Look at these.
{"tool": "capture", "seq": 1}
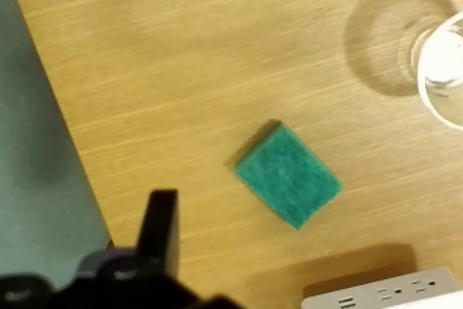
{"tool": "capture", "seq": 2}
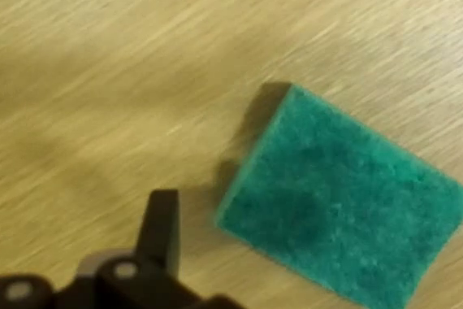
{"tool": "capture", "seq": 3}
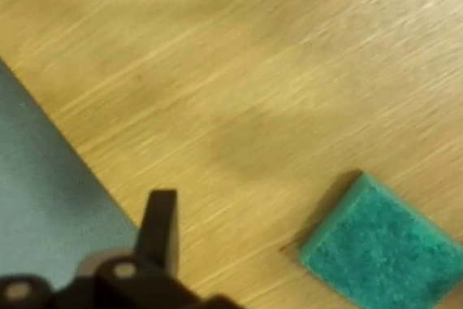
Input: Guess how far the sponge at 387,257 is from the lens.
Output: Approximately 34.0 cm.
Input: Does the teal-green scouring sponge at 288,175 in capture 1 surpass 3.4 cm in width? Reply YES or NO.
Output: YES.
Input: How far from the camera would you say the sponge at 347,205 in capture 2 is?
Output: Approximately 22.7 cm.
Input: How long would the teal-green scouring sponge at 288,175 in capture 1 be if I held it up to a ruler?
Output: Approximately 9.1 cm.
